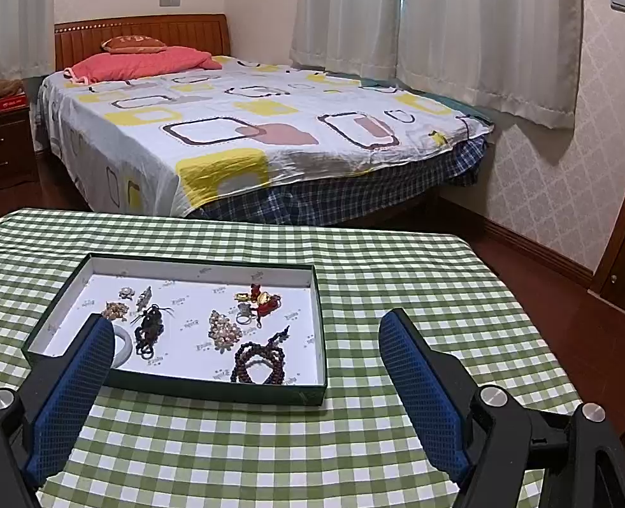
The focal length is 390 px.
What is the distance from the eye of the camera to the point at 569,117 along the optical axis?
4.218 ft

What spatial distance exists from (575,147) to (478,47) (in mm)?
588

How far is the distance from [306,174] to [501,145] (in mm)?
1133

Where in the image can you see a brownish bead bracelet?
(258, 366)

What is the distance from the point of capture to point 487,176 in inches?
66.62

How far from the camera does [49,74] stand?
185.5cm

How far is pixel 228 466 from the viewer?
30.9cm

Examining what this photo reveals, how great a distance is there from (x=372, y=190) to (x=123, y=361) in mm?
912

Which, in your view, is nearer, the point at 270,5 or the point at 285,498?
the point at 285,498

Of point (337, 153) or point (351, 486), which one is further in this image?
point (337, 153)

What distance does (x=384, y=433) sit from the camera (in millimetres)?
358

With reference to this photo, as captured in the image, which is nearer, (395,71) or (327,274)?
(327,274)

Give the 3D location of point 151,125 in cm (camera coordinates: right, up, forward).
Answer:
(-42.7, 34.2, 94.4)

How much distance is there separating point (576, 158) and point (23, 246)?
6.118ft

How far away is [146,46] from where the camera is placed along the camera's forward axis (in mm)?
2003

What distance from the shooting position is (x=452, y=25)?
1.446 meters

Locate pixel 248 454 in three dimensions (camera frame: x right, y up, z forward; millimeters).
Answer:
(-51, -186, 324)

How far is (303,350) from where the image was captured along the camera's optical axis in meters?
0.444
